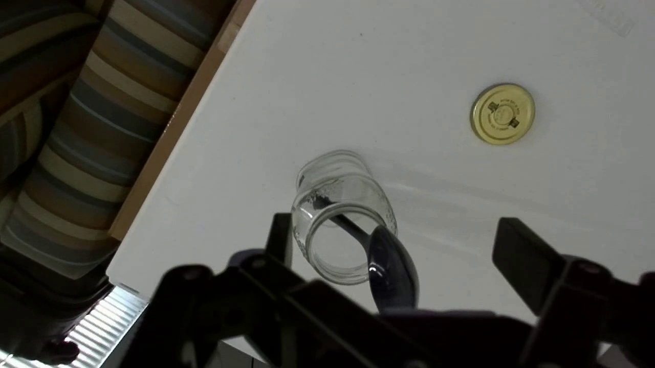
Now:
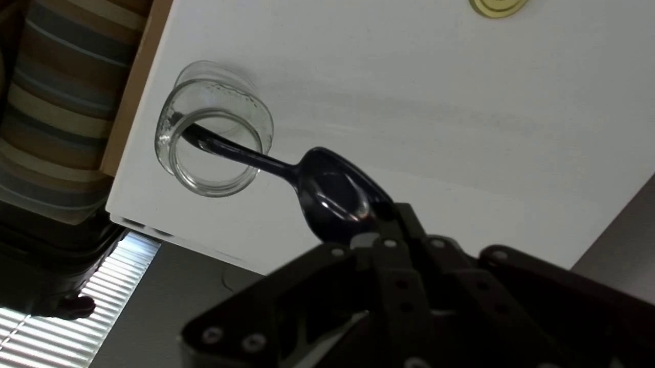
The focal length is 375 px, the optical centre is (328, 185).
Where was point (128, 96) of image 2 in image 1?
[148, 169]
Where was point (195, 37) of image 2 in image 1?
[217, 129]
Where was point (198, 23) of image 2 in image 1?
[221, 118]
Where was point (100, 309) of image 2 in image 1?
[82, 356]
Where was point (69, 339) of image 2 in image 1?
out of view
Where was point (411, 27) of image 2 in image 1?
[414, 141]
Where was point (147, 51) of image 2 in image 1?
[172, 133]
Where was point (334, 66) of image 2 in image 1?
[340, 167]
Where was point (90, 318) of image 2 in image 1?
[71, 365]
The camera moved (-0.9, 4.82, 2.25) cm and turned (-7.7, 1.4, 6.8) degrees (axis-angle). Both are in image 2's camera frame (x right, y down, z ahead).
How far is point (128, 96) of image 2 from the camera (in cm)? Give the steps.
Same point in image 1: (148, 169)
Lens distortion: small
Without the rotation = (148, 169) rotated by (7.7, -1.4, -6.8) degrees = (131, 140)
Parallax in y = 140 - 96 = 44 px
Pixels from centre = 140 - 185 = -45 px
Depth = (focal length · move down - pixels from centre · move ahead) / parallax = (375 · 4.82 - (-45) · 2.25) / 44 = (1807.5 - (-101.25)) / 44 = 1908.75 / 44 = 43.4 cm
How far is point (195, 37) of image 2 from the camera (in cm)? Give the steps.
Same point in image 1: (217, 129)
Lens distortion: small
Without the rotation = (217, 129) rotated by (7.7, -1.4, -6.8) degrees = (195, 90)
Parallax in y = 90 - 37 = 53 px
Pixels from centre = 90 - 185 = -95 px
Depth = (focal length · move down - pixels from centre · move ahead) / parallax = (375 · 4.82 - (-95) · 2.25) / 53 = (1807.5 - (-213.75)) / 53 = 2021.25 / 53 = 38.1 cm
